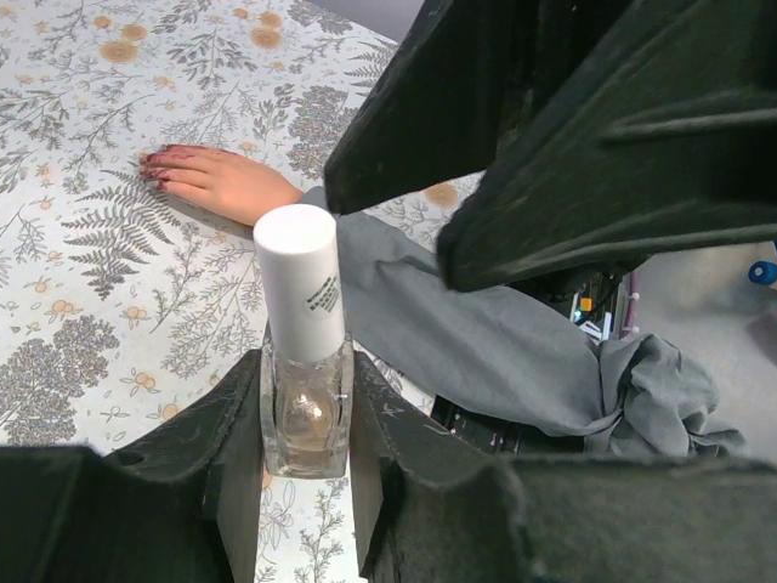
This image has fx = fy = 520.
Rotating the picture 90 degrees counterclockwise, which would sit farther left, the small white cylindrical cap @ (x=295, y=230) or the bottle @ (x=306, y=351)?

the small white cylindrical cap

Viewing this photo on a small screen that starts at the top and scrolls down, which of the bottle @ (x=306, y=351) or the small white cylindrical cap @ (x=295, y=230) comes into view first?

the small white cylindrical cap

